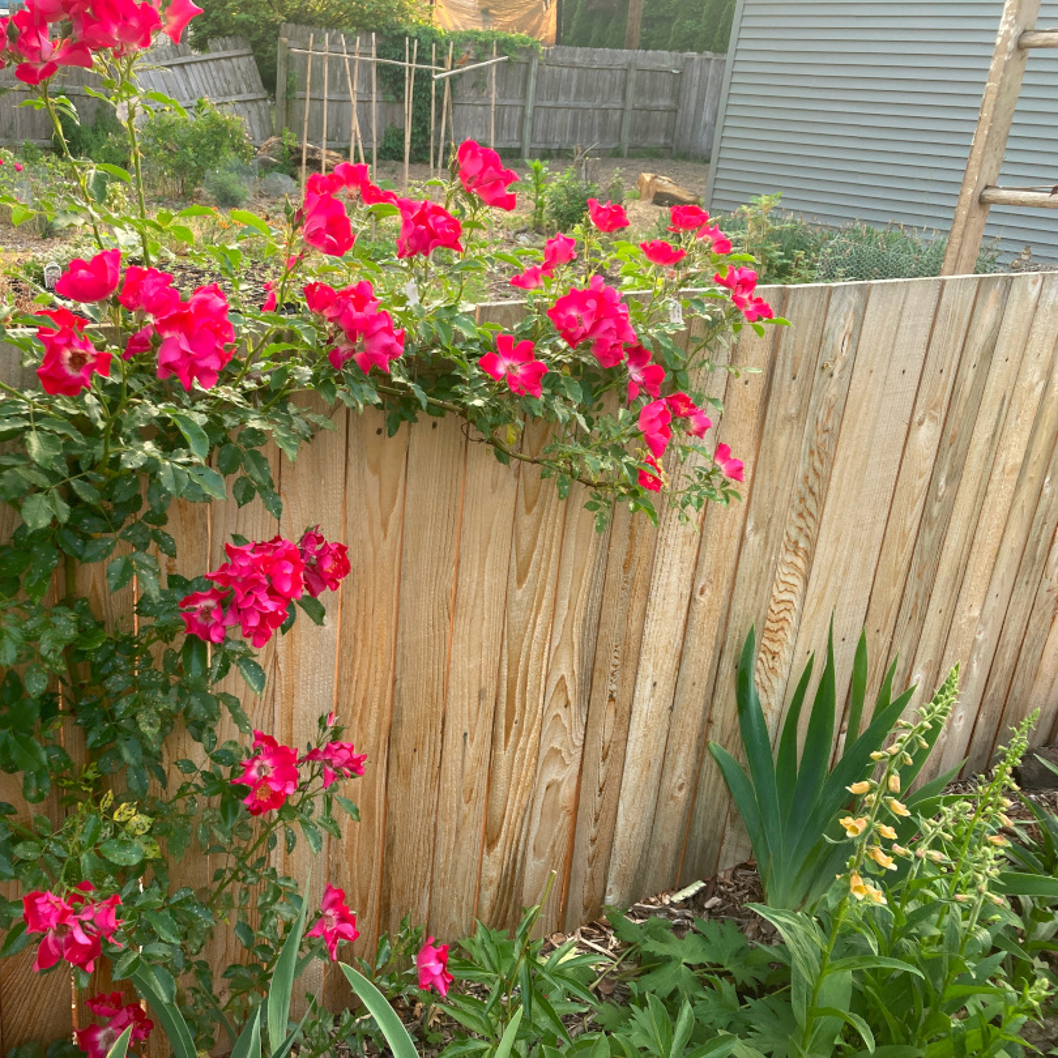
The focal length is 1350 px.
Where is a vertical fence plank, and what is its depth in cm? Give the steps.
Location: (708, 613)
Opposite edges: (657, 887), (780, 291)
Size in the image = sqrt((780 - 657)^2 + (887 - 291)^2) = 609 px
Physical size ≈ 117.1 cm
Depth = focal length * physical size / size in the image = 1350 * 117.1 / 609 = 259.6 cm
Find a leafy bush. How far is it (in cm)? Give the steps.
Location: (809, 780)
Opposite edges: (772, 904), (862, 636)
Size in the image = sqrt((862 - 772)^2 + (904 - 636)^2) = 283 px
Physical size ≈ 53.5 cm
Depth = focal length * physical size / size in the image = 1350 * 53.5 / 283 = 255.2 cm
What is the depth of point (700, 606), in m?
2.569
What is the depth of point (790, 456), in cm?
255.2
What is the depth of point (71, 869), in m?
1.832
